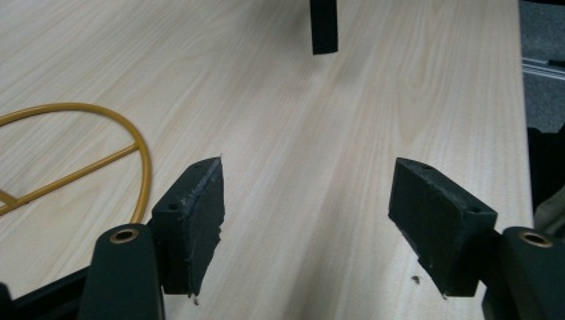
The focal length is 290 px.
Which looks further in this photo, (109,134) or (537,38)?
(537,38)

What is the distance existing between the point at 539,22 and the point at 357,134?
1743 millimetres

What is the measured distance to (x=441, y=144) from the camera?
0.183 meters

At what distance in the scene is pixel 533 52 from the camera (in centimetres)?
122.2

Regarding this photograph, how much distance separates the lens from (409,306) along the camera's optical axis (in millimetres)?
134

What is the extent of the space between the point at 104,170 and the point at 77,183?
0.055 ft

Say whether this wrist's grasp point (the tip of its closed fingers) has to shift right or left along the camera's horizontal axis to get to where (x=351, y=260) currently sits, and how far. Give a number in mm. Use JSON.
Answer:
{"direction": "right", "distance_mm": 25}

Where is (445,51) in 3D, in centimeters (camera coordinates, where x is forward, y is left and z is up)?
(23.2, -13.1, 8.8)

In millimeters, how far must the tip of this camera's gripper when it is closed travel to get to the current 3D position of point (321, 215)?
54

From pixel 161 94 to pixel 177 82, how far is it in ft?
0.052

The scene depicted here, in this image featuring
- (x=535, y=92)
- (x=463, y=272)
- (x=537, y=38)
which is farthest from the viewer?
(x=537, y=38)

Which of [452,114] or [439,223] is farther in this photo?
[452,114]

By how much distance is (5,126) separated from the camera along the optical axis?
0.205 m

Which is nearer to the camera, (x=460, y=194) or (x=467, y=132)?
(x=460, y=194)

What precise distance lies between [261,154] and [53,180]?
0.428 feet

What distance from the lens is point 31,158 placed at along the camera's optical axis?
189mm

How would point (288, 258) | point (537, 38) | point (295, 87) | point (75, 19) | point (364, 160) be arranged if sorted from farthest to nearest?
point (537, 38) > point (75, 19) > point (295, 87) > point (364, 160) > point (288, 258)

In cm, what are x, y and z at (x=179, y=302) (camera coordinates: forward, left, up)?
(13.9, 5.0, -6.9)

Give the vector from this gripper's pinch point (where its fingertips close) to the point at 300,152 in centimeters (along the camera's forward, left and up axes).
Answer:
(7.0, -0.2, 1.2)

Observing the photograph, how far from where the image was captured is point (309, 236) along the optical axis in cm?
15.4

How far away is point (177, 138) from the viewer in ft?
0.635

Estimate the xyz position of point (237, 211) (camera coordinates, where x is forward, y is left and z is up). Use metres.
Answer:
(0.163, 0.025, -0.029)

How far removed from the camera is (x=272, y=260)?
148 millimetres

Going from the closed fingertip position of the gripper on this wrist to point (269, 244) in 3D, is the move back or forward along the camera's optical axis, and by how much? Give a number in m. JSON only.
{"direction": "forward", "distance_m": 0.039}

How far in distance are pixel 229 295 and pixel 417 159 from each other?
0.435 feet

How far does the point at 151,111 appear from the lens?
0.207 m

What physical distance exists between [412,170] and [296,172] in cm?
9.2
